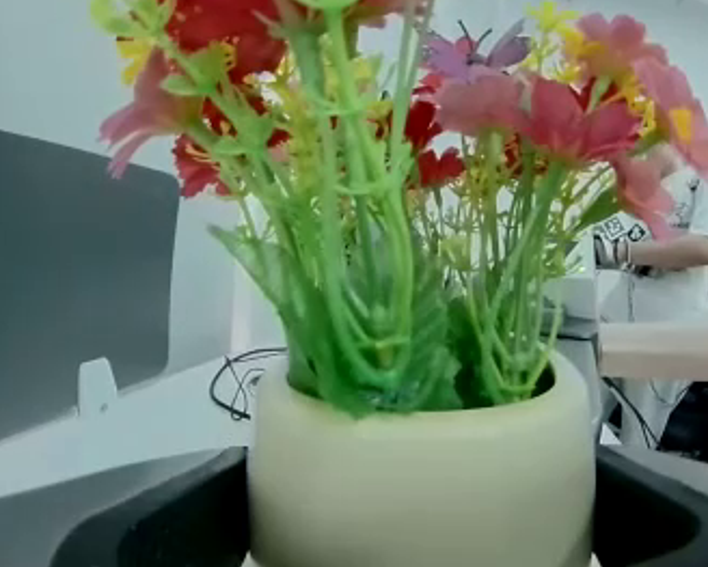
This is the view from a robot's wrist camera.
Input: Tell me the distance from the viewpoint to the pot @ (424, 522). In m, please. Answer in a sentence.
Output: The pot @ (424, 522) lies at roughly 0.048m from the camera.
Input: Is the spot at pixel (260, 473) more than 0.04m from where the picture was taken?
Output: Yes
Input: What distance is the spot at pixel (255, 313) from the camera at? In m, please. Answer in a sentence.
Output: Along the camera's viewing axis, the spot at pixel (255, 313) is 0.865m out.
Input: Find the depth of the spot at pixel (128, 259). In m, please. Answer in a sentence.
Output: The z-distance from the camera to the spot at pixel (128, 259) is 0.333m.
Input: Find which of the spot at pixel (665, 285) and the spot at pixel (301, 488) lies farther from the camera. Answer in a sentence.
Output: Checking the spot at pixel (665, 285) against the spot at pixel (301, 488), the farther from the camera turns out to be the spot at pixel (665, 285).
Input: The spot at pixel (646, 305) vs the spot at pixel (327, 507): is the first one nearer the camera?
Output: No
Input: Estimate the real-world distance between the pot @ (424, 522) and the spot at pixel (665, 285). In m, please. Answer in a sentence.
Output: The distance from the pot @ (424, 522) to the spot at pixel (665, 285) is 1.091m.
